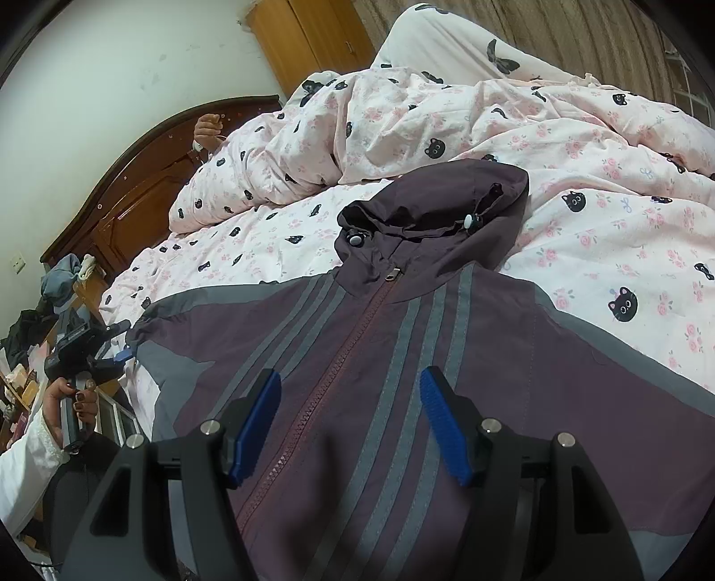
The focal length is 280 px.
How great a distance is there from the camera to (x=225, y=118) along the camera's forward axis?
126.9 centimetres

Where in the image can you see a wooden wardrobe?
(309, 35)

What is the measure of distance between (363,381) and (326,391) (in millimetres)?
27

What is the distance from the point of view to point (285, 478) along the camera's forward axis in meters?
0.141

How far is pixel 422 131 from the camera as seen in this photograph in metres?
0.346

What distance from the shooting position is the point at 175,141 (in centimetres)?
108.6

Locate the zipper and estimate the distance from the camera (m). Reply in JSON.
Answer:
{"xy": [339, 357], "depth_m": 0.198}

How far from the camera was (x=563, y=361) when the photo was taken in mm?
124

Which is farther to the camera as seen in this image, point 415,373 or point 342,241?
point 342,241

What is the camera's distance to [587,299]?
0.529 feet

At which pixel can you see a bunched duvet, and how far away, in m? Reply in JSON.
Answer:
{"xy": [402, 120], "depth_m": 0.350}

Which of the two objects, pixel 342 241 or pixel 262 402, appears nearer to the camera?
pixel 262 402

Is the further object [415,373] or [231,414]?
[415,373]

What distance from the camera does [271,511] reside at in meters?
0.124

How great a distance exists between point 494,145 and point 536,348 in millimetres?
319

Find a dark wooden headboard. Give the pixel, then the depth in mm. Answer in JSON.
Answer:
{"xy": [133, 191], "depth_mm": 993}

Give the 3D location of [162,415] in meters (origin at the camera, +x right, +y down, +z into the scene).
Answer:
(-0.185, 0.113, 0.207)

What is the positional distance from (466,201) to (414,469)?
256 millimetres

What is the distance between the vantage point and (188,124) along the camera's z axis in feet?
3.615

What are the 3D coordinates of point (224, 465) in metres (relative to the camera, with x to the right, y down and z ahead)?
(-0.035, 0.046, 0.061)

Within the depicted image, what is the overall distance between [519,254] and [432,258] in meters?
0.083
